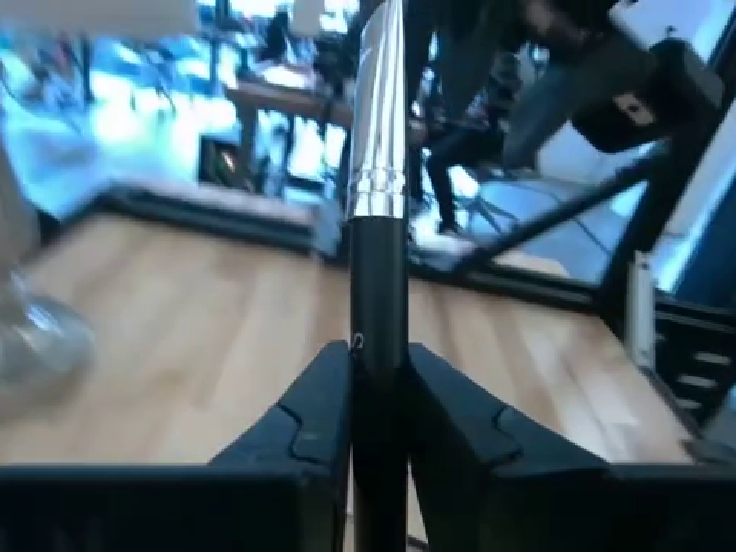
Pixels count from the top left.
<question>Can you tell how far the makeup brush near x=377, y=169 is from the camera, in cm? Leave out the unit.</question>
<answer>10</answer>
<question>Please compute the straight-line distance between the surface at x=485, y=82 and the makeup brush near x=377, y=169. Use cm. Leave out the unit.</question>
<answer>13</answer>
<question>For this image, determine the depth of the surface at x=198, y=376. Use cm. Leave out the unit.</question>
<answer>43</answer>
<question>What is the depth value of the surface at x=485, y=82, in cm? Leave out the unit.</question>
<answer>21</answer>
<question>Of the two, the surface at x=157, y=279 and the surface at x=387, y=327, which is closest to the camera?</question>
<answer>surface at x=387, y=327</answer>
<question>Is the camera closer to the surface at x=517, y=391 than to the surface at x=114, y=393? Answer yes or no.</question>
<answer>no</answer>
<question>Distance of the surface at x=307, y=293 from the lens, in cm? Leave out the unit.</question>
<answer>61</answer>
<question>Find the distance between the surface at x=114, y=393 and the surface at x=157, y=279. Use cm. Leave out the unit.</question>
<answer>19</answer>
